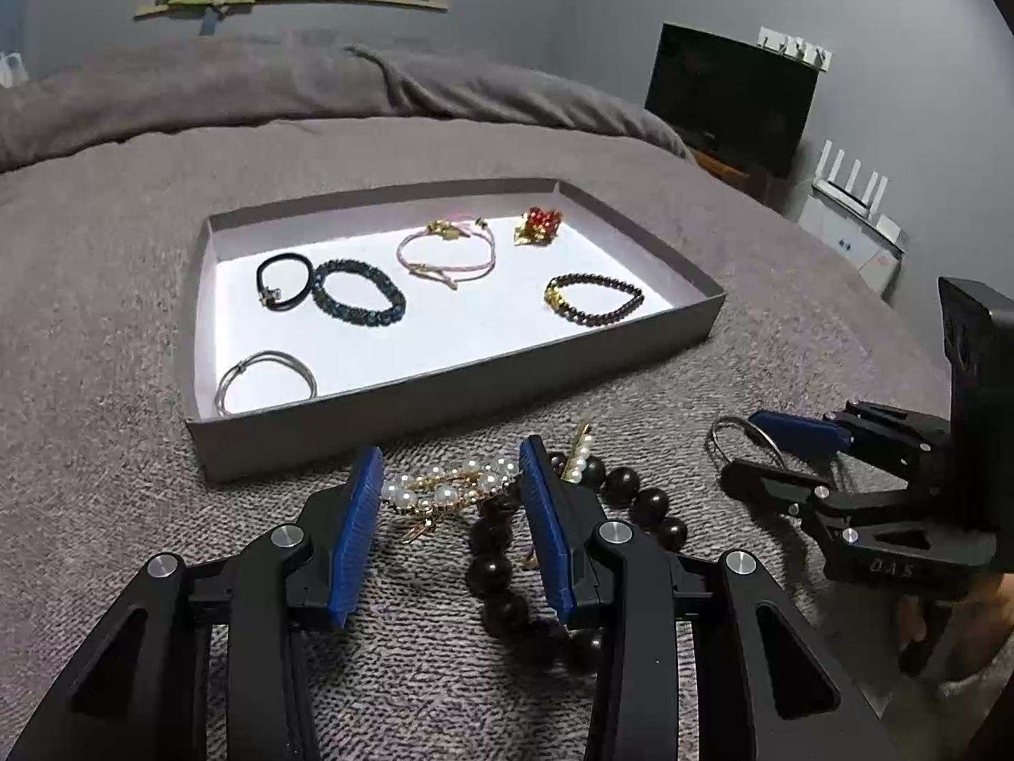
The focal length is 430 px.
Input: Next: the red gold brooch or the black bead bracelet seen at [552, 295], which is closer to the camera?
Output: The black bead bracelet is nearer.
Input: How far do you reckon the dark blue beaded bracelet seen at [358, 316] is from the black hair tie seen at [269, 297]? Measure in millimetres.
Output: About 56mm, straight-line.
